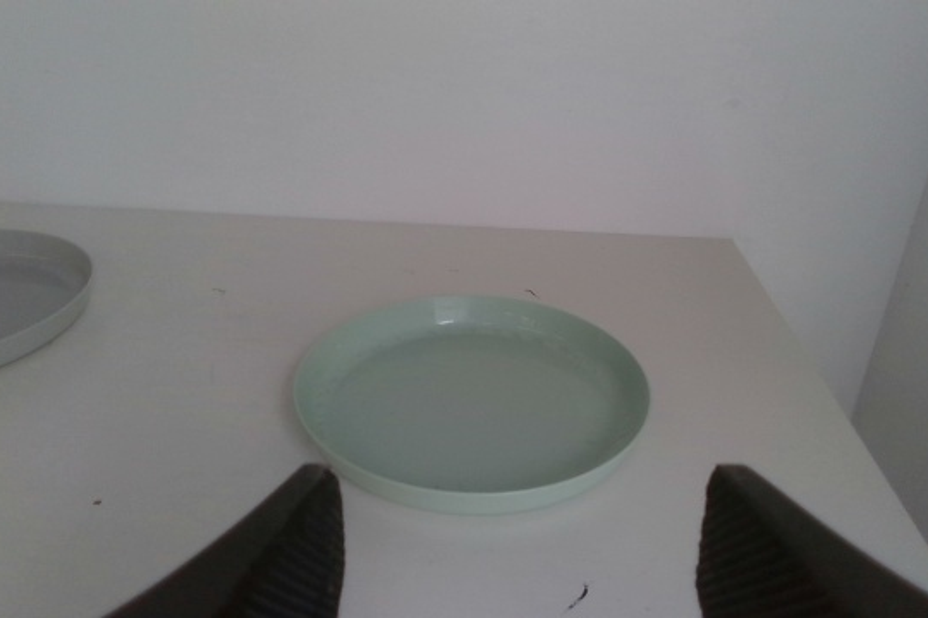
Operator: How should I move, left or right, to get my gripper in line with the mint green bowl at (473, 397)?
Robot: That's left.
